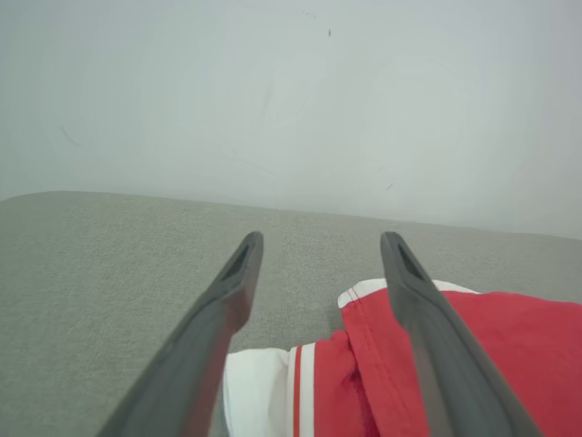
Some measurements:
depth of the spot at (x=391, y=411)
Answer in centimeters.
15.4 centimetres.
Determine whether the spot at (x=119, y=345) or the spot at (x=326, y=389) is closer to the camera.
The spot at (x=326, y=389).
What's the depth to the spot at (x=505, y=229) (centimeters)?
64.5 centimetres.
distance camera the spot at (x=381, y=198)
Answer in centimeters.
58.5 centimetres.
Please give distance of the spot at (x=158, y=108) from the spot at (x=326, y=389). Answer in centimeters.
47.7 centimetres.
